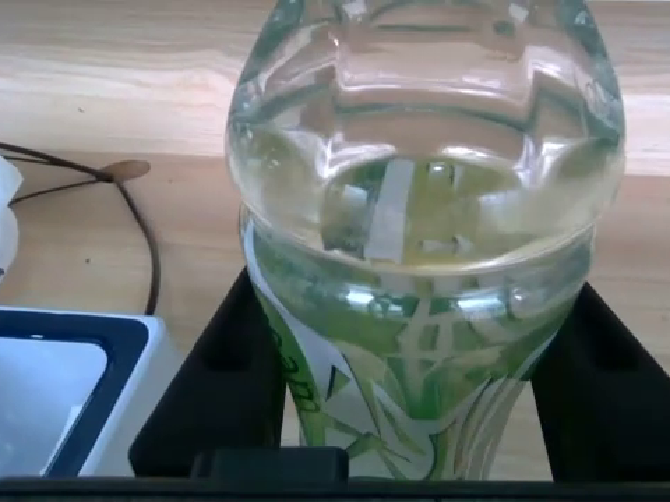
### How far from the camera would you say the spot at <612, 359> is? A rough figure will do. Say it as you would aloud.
eight centimetres

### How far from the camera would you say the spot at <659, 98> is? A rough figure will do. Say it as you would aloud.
thirty-five centimetres

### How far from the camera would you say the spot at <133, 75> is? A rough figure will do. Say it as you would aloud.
forty-three centimetres

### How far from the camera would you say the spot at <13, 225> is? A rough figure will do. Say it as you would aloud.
thirty-two centimetres

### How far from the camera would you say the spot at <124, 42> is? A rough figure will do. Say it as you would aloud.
forty-two centimetres

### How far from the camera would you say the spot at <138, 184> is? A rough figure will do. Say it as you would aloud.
forty-three centimetres

